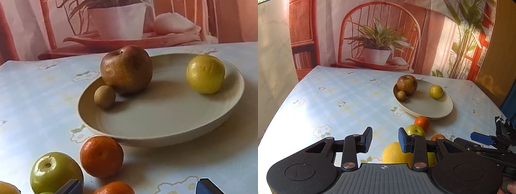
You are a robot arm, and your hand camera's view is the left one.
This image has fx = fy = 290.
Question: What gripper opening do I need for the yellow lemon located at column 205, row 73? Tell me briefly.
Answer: It's about 46 millimeters across.

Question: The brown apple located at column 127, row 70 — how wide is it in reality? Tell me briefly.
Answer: Around 66 millimeters, I'd say.

